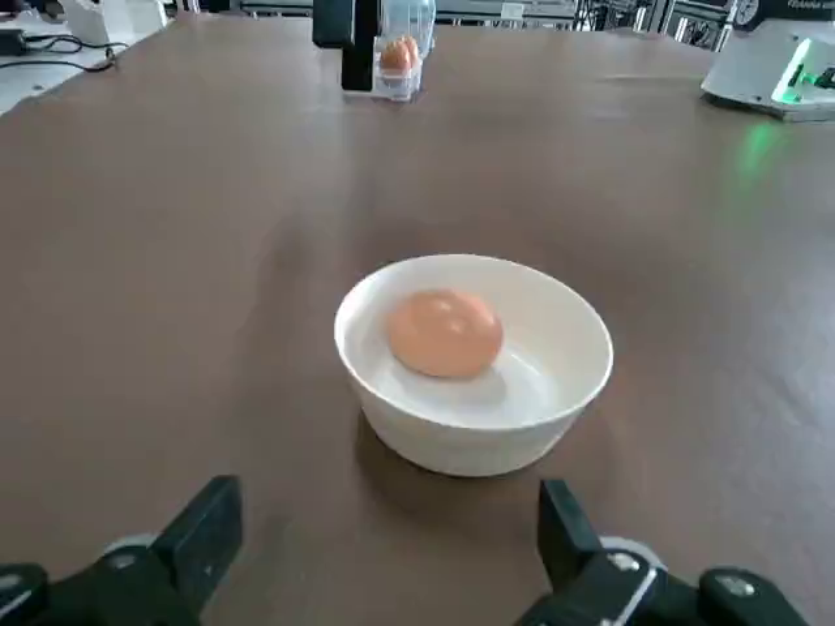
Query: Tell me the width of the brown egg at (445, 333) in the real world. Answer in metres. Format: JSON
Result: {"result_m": 0.056}
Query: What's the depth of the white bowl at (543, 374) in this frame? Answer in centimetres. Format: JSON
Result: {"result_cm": 25.6}
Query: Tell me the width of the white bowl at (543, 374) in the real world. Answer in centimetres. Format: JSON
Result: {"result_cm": 11.4}
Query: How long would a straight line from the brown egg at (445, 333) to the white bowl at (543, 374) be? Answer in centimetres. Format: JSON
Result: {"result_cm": 5.8}
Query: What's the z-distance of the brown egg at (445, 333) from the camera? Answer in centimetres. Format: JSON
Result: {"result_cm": 23.8}
